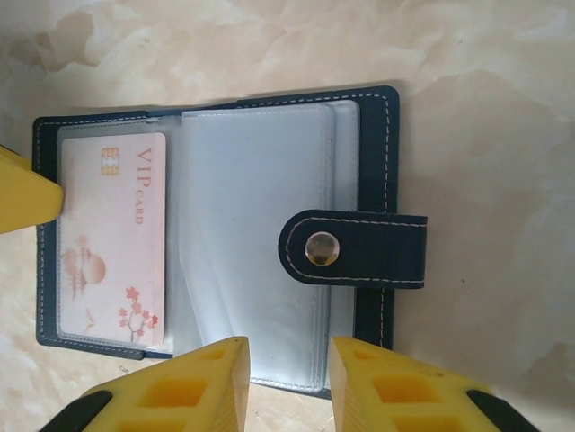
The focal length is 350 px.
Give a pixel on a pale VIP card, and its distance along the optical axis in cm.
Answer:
(111,244), 14.9 cm

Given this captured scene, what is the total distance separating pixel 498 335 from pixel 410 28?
10.1 centimetres

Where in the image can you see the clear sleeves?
[252,234]

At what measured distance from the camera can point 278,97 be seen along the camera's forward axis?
0.423ft

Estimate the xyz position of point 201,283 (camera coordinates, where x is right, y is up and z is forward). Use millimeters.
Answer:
(-34, -25, 140)

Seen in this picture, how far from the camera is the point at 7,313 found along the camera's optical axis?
0.195 meters

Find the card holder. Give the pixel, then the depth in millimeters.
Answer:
[376, 153], 116 millimeters

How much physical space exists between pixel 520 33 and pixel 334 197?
0.073 meters

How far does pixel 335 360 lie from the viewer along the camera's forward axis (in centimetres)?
8.3

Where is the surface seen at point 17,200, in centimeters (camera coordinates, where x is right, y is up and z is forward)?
(-10.5, 0.8, 13.6)

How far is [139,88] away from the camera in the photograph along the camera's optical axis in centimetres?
15.5

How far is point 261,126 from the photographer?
126 mm

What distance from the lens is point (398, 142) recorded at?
0.115 m

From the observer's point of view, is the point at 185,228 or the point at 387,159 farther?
the point at 185,228

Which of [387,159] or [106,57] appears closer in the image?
[387,159]

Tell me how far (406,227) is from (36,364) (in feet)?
0.671

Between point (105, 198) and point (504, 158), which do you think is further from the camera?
point (105, 198)

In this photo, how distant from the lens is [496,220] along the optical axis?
10.7cm

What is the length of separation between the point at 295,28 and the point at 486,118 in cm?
7.3

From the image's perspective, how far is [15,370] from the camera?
19.4cm
